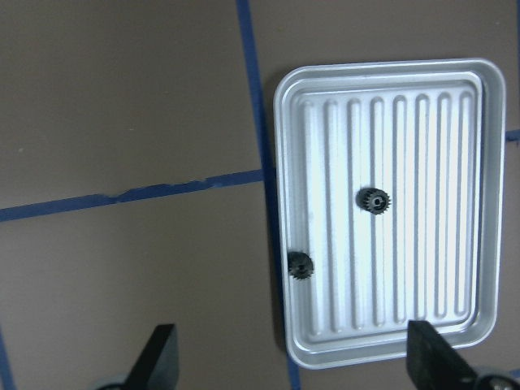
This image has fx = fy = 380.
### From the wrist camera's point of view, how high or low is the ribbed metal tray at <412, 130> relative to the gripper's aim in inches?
3.7 up

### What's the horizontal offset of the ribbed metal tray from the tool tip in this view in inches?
4.7 right

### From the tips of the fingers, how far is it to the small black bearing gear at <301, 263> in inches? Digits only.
7.0

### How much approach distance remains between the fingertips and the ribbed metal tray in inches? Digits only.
7.3

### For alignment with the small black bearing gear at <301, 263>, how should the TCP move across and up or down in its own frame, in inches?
0.9 right; 0.9 down

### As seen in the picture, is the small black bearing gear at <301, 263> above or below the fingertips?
above

